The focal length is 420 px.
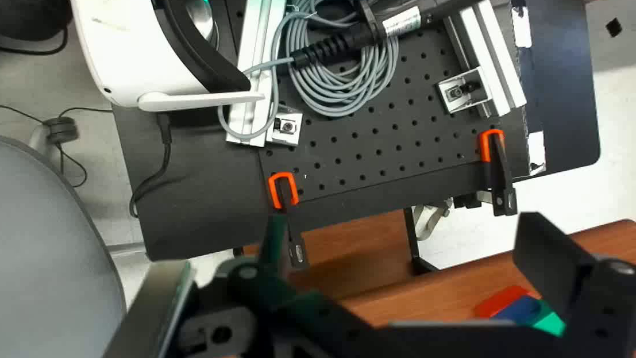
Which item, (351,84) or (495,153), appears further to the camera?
(495,153)

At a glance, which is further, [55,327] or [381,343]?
[55,327]

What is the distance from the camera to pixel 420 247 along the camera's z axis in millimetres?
1378

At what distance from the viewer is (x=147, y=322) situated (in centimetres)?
9.4

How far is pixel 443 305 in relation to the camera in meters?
0.524

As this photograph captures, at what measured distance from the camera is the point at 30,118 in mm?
1139

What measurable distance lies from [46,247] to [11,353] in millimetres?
161

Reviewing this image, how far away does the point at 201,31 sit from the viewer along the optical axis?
0.427 meters

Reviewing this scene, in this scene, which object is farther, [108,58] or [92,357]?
[92,357]

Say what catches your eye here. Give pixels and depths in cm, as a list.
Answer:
- white headset [120,36]: 30.7 cm
- grey chair [39,260]: 68.2 cm

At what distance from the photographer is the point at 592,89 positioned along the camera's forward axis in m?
0.569

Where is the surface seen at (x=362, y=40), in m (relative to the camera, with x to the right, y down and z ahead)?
(0.048, -0.151, 0.459)

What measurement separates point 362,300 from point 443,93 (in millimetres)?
272

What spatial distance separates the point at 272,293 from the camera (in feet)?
0.338

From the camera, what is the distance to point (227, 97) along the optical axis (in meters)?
0.345

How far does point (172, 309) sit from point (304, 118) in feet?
1.321

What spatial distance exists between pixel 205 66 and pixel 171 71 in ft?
0.083

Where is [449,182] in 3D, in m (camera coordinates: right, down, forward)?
(0.173, 0.005, 0.546)
